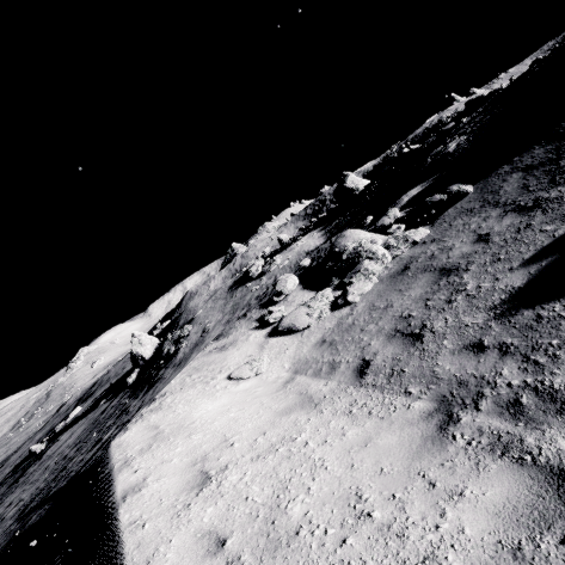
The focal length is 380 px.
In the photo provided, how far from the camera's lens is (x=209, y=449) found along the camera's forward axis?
580 cm

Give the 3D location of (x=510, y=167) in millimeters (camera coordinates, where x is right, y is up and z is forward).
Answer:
(6107, 3041, 10992)

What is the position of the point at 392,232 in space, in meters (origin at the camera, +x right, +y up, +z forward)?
(3.36, 1.51, 12.27)

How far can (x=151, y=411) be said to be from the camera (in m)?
8.09

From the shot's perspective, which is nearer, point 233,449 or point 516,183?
point 233,449

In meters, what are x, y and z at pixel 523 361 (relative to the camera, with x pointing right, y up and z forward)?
(2.85, -0.96, 4.71)

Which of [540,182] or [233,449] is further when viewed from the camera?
[540,182]

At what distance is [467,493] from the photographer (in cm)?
325

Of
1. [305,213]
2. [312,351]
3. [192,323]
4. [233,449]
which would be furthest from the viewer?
[305,213]

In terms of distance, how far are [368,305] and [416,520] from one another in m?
6.46

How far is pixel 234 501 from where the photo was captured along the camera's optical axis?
14.1 ft

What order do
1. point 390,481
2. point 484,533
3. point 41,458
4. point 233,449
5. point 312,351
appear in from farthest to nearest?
1. point 41,458
2. point 312,351
3. point 233,449
4. point 390,481
5. point 484,533

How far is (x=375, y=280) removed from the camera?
10.4 meters

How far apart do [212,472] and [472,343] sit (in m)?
4.10

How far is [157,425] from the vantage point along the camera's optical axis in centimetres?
743

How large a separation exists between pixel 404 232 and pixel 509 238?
159 inches

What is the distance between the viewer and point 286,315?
11.0 metres

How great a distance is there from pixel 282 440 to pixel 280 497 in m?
1.38

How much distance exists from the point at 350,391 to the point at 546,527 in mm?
3767

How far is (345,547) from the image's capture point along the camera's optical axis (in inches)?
122

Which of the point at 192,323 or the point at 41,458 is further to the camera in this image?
the point at 41,458

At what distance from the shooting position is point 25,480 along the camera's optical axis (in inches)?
1342

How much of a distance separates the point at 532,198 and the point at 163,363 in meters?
31.2
